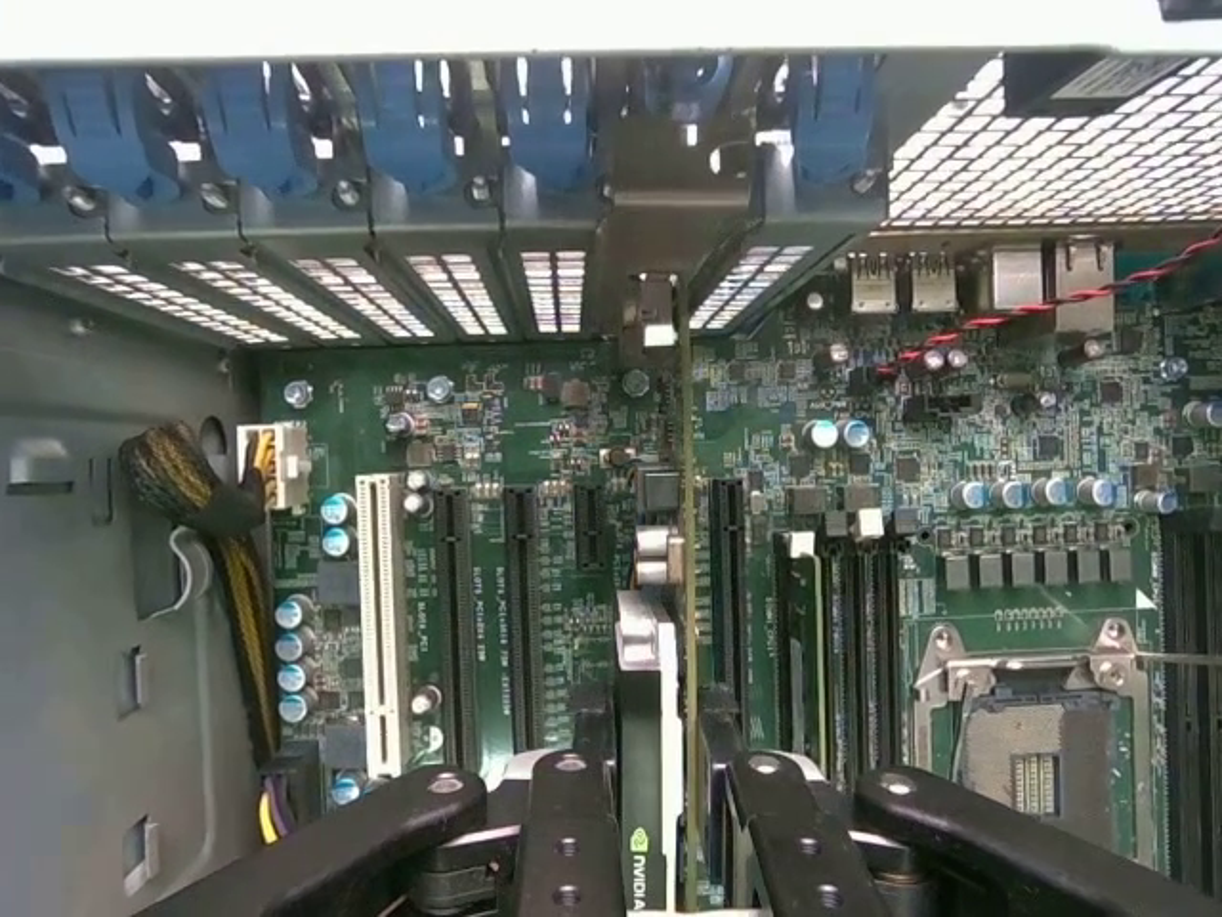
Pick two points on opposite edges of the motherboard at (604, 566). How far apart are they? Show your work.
Physical size ≈ 28.7 cm
Endpoints: (273, 566), (1207, 566)
Size in pixels = 1207 − 273 = 934 px
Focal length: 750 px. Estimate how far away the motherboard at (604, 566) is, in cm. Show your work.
Depth = focal length × physical size / size in pixels = 750 × 28.7 / 934 = 23.0 cm
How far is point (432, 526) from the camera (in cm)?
22.2
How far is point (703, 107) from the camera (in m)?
0.112
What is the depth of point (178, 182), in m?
0.111
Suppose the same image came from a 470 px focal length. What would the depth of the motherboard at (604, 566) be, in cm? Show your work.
Depth = focal length × physical size / size in pixels = 470 × 28.7 / 934 = 14.4 cm
